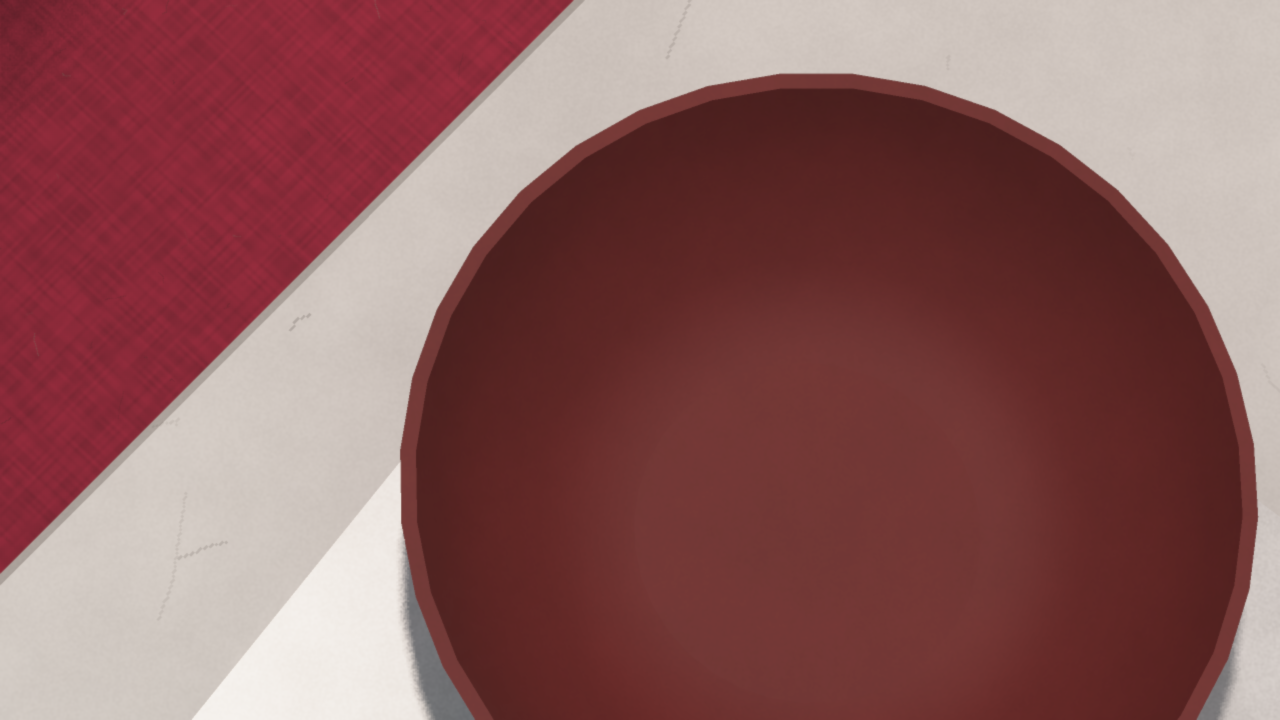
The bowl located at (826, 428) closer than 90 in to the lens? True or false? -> True
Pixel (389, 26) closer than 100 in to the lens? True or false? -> True
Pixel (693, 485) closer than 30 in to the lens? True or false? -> False
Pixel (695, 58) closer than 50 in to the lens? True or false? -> True
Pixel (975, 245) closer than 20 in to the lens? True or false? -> False
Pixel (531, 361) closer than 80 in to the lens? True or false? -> True
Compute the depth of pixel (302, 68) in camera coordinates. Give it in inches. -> Approx. 72.3 in
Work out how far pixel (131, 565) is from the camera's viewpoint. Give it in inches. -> Approx. 40.0 in
